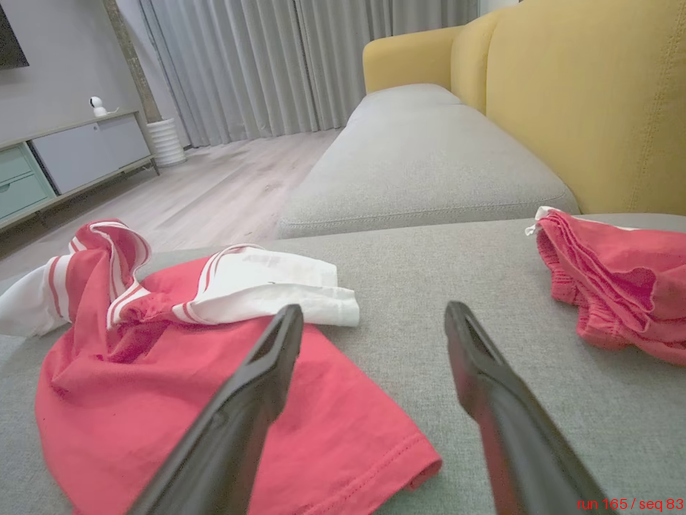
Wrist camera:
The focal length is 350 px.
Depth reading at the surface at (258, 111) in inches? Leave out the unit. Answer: 148.4
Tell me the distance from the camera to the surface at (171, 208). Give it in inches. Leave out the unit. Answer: 83.6
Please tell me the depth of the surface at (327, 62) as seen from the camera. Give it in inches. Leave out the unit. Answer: 136.2
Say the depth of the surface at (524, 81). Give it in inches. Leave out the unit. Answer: 35.9
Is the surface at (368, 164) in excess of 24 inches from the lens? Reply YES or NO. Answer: YES
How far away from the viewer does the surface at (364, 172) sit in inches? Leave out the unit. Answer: 29.3
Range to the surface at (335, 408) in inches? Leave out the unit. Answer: 7.8
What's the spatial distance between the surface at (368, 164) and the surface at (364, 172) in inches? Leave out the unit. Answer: 1.8
